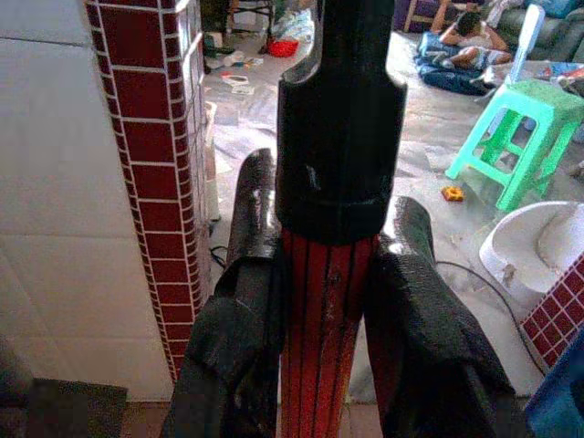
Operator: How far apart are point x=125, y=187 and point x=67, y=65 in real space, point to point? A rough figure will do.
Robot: 13 centimeters
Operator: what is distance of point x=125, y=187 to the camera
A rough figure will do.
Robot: 42 centimeters
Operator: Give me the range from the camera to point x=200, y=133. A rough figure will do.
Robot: 49 centimeters
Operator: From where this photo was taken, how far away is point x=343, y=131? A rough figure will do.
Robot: 6 centimeters
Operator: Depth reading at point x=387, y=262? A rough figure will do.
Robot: 7 centimeters
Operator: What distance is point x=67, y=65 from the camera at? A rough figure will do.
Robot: 34 centimeters
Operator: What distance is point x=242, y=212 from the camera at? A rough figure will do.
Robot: 9 centimeters
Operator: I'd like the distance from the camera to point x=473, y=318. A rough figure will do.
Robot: 6 centimeters
